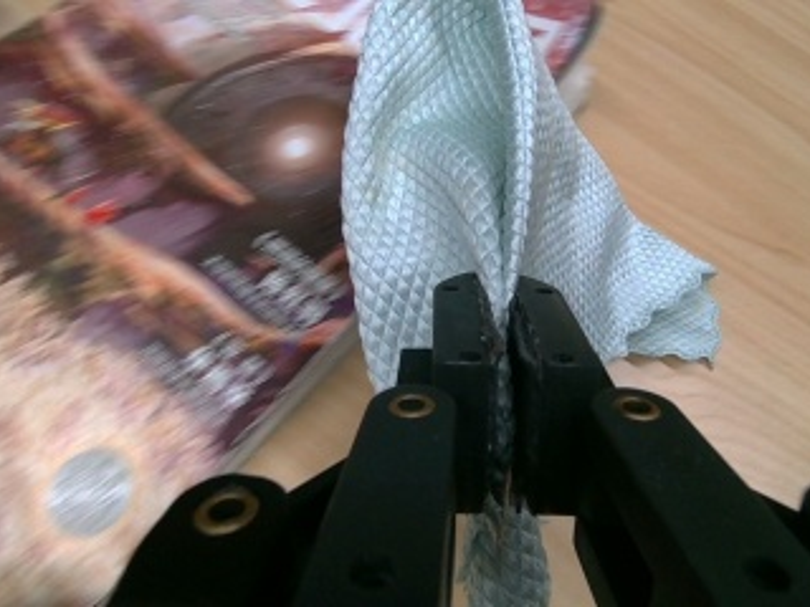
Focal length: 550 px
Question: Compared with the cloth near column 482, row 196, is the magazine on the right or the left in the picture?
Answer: left

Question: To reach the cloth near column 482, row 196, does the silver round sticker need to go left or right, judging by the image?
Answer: right

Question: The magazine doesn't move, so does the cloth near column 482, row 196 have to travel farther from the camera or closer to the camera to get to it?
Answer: farther

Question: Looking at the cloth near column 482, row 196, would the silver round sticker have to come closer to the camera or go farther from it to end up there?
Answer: closer

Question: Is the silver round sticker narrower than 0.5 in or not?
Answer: nope

